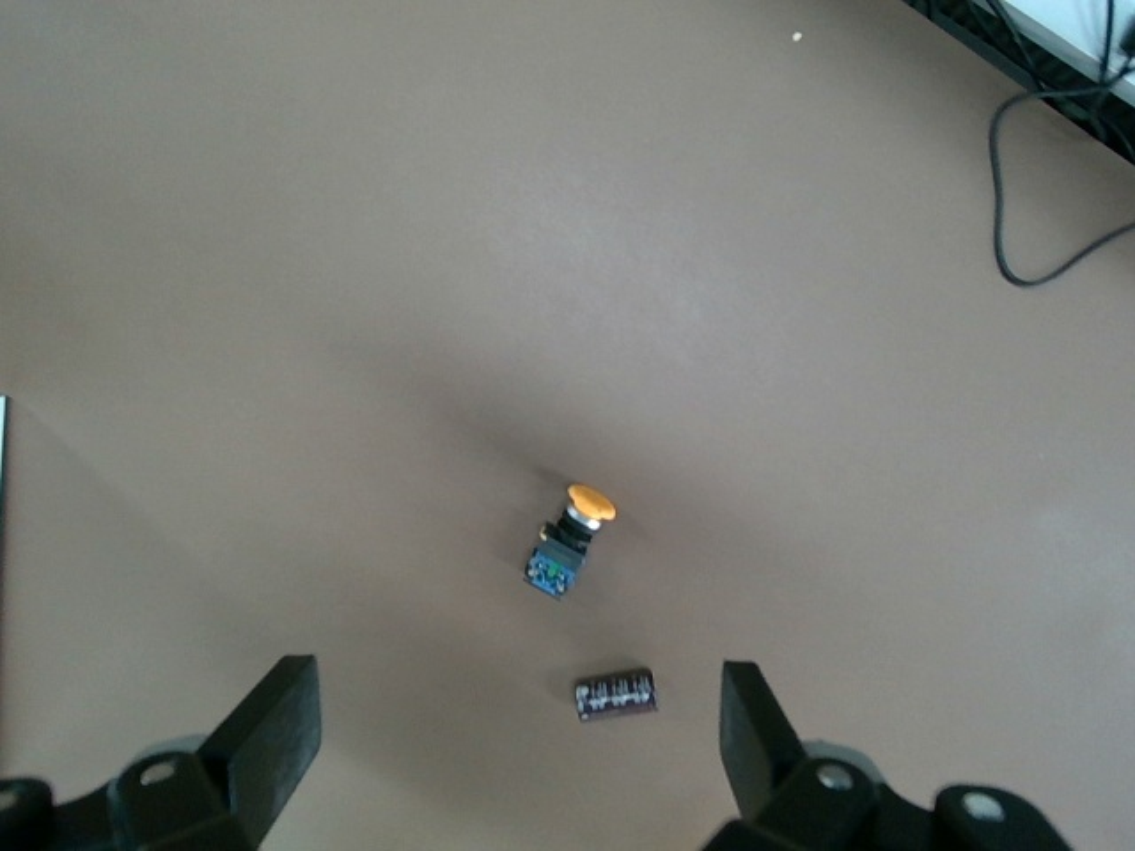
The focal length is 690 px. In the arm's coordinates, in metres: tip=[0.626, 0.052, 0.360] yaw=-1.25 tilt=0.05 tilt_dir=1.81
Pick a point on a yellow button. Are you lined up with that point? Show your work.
Yellow button: at (589, 500)
Where the gripper would land: (576, 454)
Offset right in the image ≈ 0.010 m
Offset up in the image ≈ -0.031 m
Image right, in the arm's axes = (cos(yaw), sin(yaw)) = (cos(-1.25), sin(-1.25)) = (0.315, -0.949)
Image up, in the arm's axes = (-sin(yaw), cos(yaw)) = (0.949, 0.315)
Move = offset right * image right + offset up * image up = 0.010 * (0.315, -0.949) + (-0.031) * (0.949, 0.315) = (-0.026, -0.019) m
New position = tip + move = (0.626, 0.052) + (-0.026, -0.019) = (0.600, 0.033) m
Distance to move = sqrt((-0.026)^2 + (-0.019)^2) = 0.032 m
Lined up (within 0.02 m)? 0.032 >= 0.02, so no
